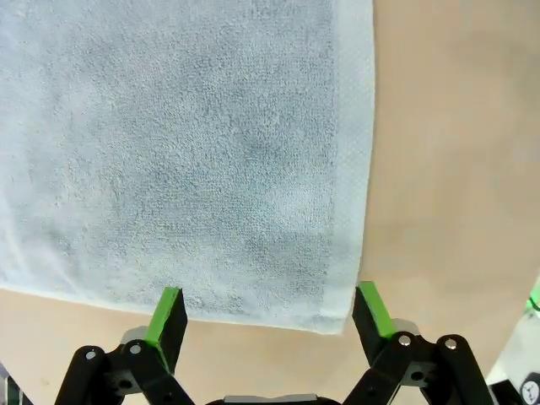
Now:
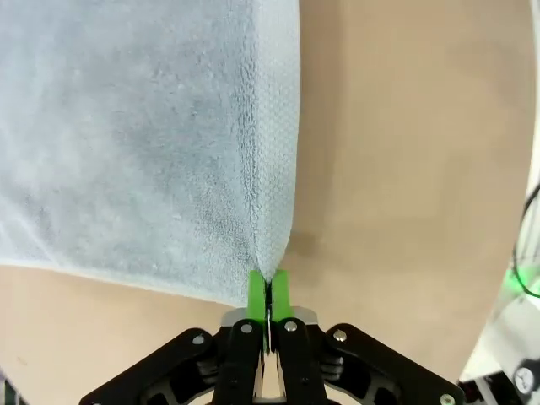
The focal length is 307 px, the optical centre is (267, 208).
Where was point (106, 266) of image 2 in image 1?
[141, 303]
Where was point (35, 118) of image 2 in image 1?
[57, 151]
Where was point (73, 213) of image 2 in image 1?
[104, 251]
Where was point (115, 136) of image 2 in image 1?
[152, 178]
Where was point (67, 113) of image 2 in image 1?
[95, 149]
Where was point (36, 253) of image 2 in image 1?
[62, 286]
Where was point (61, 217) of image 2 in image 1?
[90, 254]
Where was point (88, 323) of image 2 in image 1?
hidden
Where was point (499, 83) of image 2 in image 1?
out of view
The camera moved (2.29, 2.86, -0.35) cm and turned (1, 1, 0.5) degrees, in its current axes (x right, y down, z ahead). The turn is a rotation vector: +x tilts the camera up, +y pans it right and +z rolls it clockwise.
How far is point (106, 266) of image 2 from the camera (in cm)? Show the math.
Match in image 1: (141, 303)
Lens distortion: too large to triangulate
Estimated depth ≈ 19.0 cm
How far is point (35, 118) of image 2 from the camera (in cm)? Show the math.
Match in image 1: (57, 151)
Lens distortion: too large to triangulate
Estimated depth ≈ 15.3 cm
